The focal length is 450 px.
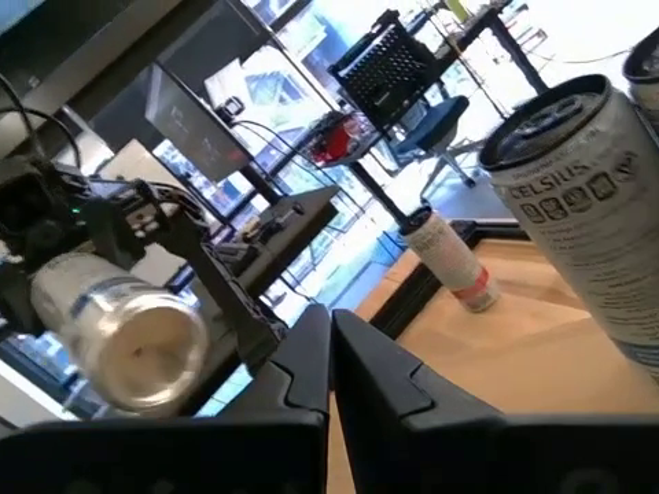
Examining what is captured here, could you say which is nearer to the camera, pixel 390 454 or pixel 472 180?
pixel 390 454

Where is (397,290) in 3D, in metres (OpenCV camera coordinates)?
(0.117, 0.076, 0.790)

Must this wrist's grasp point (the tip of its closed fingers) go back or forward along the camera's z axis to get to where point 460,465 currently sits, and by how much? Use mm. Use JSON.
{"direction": "back", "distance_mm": 67}

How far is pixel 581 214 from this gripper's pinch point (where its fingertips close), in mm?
115

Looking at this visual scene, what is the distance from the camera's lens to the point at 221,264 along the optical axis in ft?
2.329

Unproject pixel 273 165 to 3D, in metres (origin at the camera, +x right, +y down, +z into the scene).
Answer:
(-0.446, -0.645, 3.498)

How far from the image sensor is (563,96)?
0.188 m

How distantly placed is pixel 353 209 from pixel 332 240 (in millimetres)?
301

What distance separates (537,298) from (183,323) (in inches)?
18.94

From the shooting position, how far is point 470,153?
124.84 inches

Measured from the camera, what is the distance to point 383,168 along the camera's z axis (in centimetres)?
359.1

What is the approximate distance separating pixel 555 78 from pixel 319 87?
1647 mm

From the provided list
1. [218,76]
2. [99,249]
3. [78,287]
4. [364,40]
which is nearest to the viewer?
[78,287]

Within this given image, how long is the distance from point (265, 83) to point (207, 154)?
94.42 inches

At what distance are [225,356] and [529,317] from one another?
2.266 ft

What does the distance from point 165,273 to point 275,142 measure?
4.315 ft

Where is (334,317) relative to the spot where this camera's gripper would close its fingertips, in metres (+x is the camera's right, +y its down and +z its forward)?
(-0.002, -0.003, -0.013)

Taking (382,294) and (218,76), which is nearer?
(382,294)

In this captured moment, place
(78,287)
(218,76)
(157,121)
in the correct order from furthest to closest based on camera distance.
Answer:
(218,76)
(157,121)
(78,287)

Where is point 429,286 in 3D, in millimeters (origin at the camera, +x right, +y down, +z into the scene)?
(159, 63, 736)

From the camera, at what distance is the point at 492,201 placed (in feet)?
8.567

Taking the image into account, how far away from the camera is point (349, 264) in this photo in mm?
3354

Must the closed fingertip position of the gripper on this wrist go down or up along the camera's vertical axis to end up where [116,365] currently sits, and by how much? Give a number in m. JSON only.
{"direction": "down", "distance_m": 0.035}

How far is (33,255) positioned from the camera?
339mm

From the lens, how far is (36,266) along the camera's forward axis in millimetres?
340

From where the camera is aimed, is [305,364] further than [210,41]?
No

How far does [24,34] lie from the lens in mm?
2765
